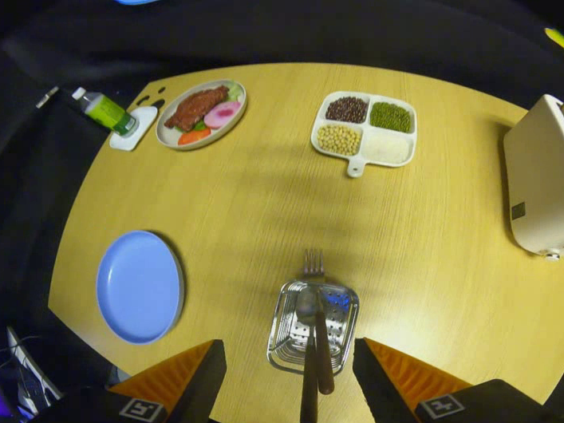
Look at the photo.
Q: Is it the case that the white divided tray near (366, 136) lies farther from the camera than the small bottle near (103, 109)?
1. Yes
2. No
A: 2.
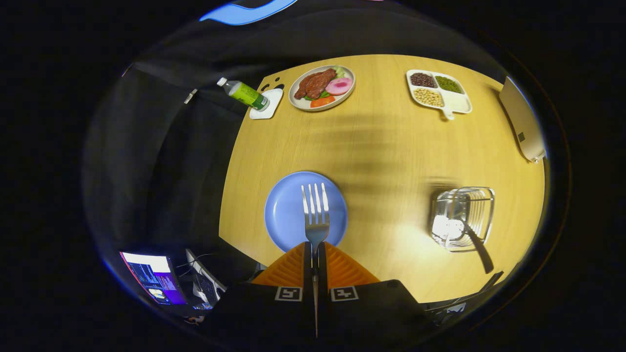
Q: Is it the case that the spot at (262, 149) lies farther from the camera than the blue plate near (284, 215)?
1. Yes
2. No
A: 1.
